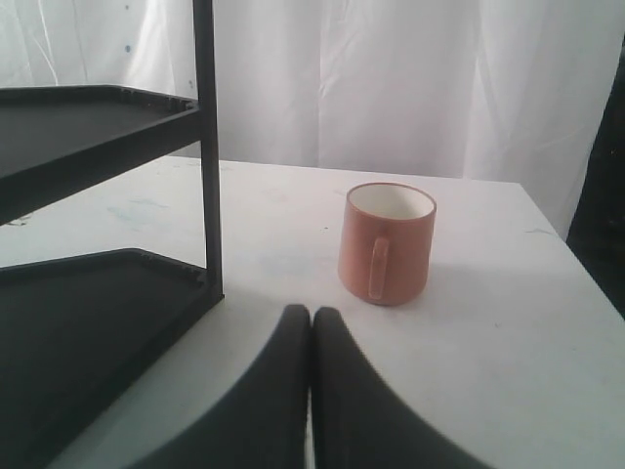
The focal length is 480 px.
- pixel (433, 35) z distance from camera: 0.73 metres
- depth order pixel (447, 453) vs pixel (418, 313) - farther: Pixel (418, 313)
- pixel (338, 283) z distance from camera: 0.47 metres
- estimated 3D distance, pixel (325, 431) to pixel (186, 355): 0.32 metres
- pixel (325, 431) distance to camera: 0.08 metres
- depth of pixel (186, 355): 0.38 metres
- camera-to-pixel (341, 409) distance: 0.07 metres
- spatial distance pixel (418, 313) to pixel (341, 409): 0.38 metres
